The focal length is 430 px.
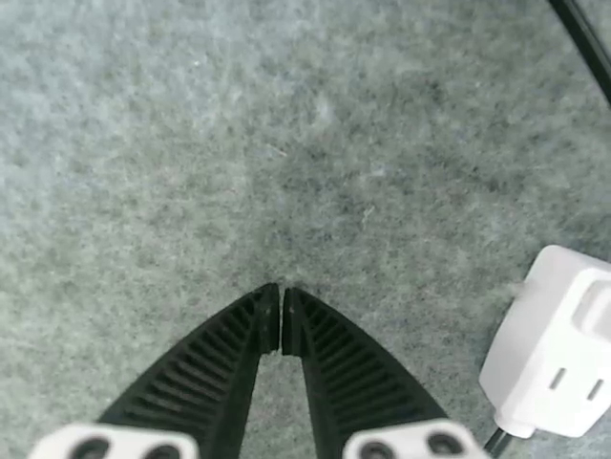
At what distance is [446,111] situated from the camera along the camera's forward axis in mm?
114

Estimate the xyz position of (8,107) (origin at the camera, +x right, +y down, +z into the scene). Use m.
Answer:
(-0.077, -0.031, 0.108)

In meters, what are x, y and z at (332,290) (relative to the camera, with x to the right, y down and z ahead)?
(0.005, 0.018, 0.127)

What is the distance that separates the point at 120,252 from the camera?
120mm

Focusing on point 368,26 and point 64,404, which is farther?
point 64,404

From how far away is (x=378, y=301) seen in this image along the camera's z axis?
129mm

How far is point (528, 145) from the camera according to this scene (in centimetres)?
11.8

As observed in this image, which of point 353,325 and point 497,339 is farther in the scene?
point 497,339

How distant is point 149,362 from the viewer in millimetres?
130

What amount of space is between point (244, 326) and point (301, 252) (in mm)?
26

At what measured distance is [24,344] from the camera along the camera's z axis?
127 millimetres

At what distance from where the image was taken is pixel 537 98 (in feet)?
0.375

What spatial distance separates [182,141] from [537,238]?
4.06 inches

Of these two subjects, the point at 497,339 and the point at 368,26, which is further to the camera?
the point at 497,339

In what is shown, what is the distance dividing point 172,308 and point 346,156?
6.6cm

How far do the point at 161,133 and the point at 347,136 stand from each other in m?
0.049

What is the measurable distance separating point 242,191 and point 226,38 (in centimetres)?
3.8

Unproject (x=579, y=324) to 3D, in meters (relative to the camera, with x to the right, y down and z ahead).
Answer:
(0.068, 0.024, 0.110)

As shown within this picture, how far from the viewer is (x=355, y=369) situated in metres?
0.095

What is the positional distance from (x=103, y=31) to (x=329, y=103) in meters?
0.058

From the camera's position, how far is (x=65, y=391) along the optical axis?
13.2 centimetres
